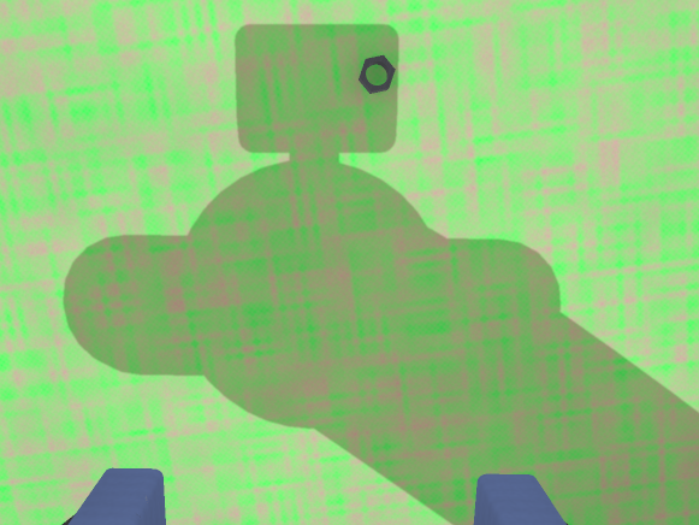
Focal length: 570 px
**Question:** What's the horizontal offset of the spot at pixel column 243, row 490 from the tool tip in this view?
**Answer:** Around 28 mm to the left.

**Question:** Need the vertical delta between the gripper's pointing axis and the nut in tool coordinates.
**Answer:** Around 87 mm up, I think.

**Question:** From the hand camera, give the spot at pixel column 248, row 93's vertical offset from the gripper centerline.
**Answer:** Move 79 mm up.

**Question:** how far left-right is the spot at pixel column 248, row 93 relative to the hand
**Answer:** That's 23 mm to the left.

